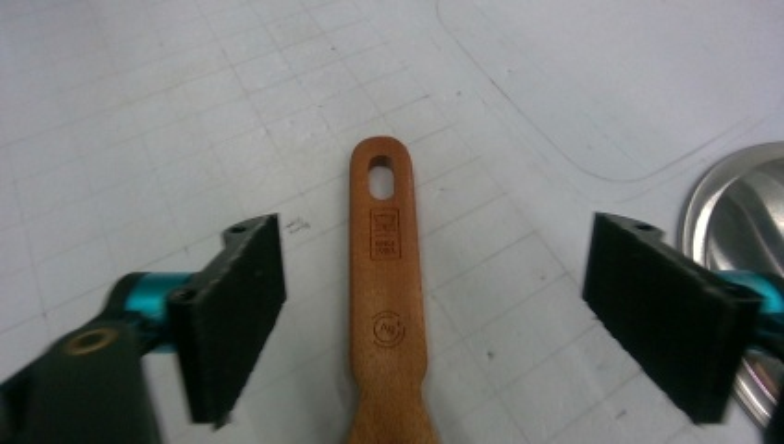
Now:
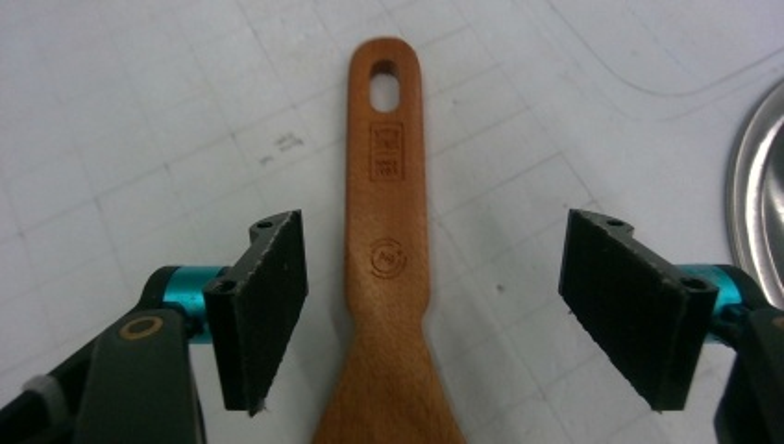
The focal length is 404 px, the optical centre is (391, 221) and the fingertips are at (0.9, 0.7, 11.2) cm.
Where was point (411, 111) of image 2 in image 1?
[405, 198]
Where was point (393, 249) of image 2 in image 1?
[393, 321]
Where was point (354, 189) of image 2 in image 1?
[356, 267]
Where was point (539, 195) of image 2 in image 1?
[519, 268]
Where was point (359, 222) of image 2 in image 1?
[362, 297]
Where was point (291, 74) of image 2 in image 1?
[299, 167]
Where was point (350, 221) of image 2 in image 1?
[354, 295]
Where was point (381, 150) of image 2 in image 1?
[380, 233]
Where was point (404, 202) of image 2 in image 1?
[401, 278]
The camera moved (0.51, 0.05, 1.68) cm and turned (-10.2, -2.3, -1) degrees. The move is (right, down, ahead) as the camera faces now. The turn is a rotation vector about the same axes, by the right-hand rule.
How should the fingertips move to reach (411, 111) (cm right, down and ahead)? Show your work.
Same point in image 1: (405, 198)
Lens distortion: small
With the camera's turn undone = (405, 198) rotated by (10.2, 2.3, 1) degrees = (423, 125)
Disparity in y = 125 − 111 = 14 px
Pixels from centre = 125 − 221 = -96 px
Depth = (focal length × move down − pixels from centre × move ahead) / disparity = (404 × 0.05 − (-96) × 1.68) / 14 = (20.2 − (-161.28)) / 14 = 181.48 / 14 = 13.0 cm
Right of the camera = (x − centre x) × depth / focal length = (411 − 391) × 13.0 / 404 = 0.6 cm
Down from the camera = (y − centre y) × depth / focal length = (111 − 221) × 13.0 / 404 = -3.5 cm
Offset = (right, down, depth) − fingertips = (0.6, -3.5, 13.0) − (0.9, 0.7, 11.2) = (-0.3, -4.2, 1.8) cm
Is that point where the fingertips would close? no
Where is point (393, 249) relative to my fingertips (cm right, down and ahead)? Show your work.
Same point in image 1: (393, 321)
Lens distortion: small
With the camera's turn undone = (393, 321) rotated by (10.2, 2.3, 1) degrees = (408, 247)
Disparity in x = 408 − 393 = 15 px
Pixels from centre = 408 − 391 = 17 px
Depth = (focal length × move right − pixels from centre × move ahead) / disparity = (404 × 0.51 − 17 × 1.68) / 15 = (206.04 − 28.56) / 15 = 177.48 / 15 = 11.8 cm
Right of the camera = (x − centre x) × depth / focal length = (393 − 391) × 11.8 / 404 = 0.1 cm
Down from the camera = (y − centre y) × depth / focal length = (249 − 221) × 11.8 / 404 = 0.8 cm
Offset = (right, down, depth) − fingertips = (0.1, 0.8, 11.8) − (0.9, 0.7, 11.2) = (-0.8, 0.1, 0.6) cm
Is that point where the fingertips would close? yes
